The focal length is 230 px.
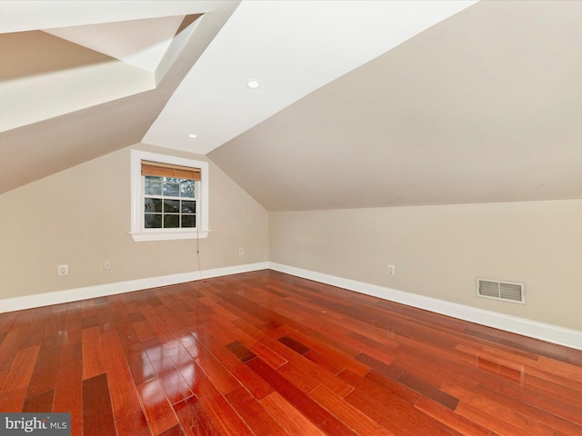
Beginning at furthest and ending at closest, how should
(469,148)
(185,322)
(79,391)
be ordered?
(185,322) > (469,148) > (79,391)

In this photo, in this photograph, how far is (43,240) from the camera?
2721 millimetres

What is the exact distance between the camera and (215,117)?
97.0 inches

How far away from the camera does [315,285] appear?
3609 mm

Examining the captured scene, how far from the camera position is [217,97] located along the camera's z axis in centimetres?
205

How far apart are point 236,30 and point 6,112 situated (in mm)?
1278

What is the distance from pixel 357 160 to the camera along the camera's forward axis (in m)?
2.47

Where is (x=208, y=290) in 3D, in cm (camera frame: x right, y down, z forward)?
(-118, 104, 335)

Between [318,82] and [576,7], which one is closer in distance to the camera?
[576,7]

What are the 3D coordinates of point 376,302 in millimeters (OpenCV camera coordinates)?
(1054, 1043, 2865)

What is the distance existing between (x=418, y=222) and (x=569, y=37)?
6.24 ft

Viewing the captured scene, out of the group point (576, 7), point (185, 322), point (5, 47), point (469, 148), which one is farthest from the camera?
point (185, 322)

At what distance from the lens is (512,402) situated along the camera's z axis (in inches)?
51.6

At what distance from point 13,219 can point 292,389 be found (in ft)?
11.3

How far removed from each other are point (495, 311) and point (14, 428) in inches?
136

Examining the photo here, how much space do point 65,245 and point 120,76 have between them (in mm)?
2355

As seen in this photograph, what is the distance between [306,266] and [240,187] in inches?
74.6

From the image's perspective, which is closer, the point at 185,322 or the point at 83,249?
the point at 185,322

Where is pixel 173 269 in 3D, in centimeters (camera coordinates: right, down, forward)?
(-184, 80, 365)

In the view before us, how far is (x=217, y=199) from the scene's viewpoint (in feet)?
13.5

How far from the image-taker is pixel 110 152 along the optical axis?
3.10m

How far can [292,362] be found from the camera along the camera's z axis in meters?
1.67
